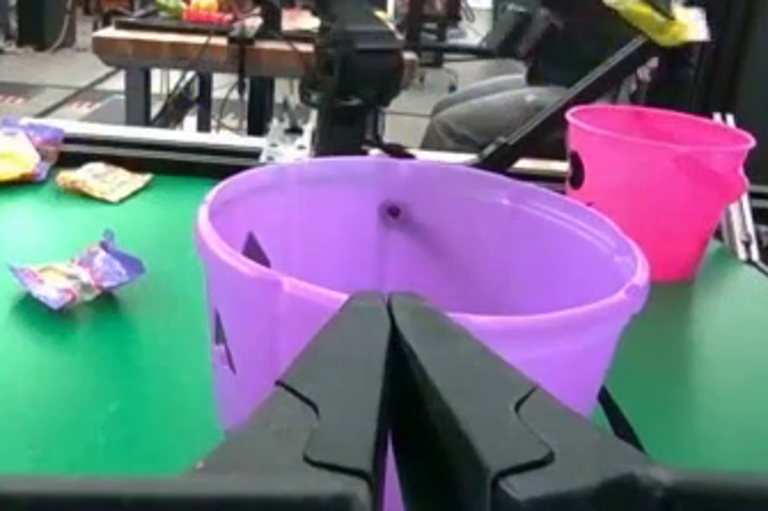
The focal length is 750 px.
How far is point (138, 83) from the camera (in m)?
1.794
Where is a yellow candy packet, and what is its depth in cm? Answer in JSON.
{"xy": [675, 30], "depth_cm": 48.9}
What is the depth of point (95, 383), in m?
0.415
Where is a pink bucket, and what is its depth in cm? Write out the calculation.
Location: (659, 159)
Opposite edges: (572, 181), (726, 206)
Size in the image = sqrt((726 - 572)^2 + (206 - 181)^2) = 156 px
Physical size: about 11.5 cm
Distance = focal length * physical size / size in the image = 750 * 11.5 / 156 = 55.3 cm
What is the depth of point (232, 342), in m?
0.270
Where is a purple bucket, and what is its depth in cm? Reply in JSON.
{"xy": [333, 228], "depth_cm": 37.9}
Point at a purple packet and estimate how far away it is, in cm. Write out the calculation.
Location: (69, 282)
Opposite edges: (26, 290), (128, 255)
Size in the image = sqrt((128 - 26)^2 + (290 - 255)^2) = 108 px
Physical size: about 6.9 cm
Distance = focal length * physical size / size in the image = 750 * 6.9 / 108 = 47.9 cm
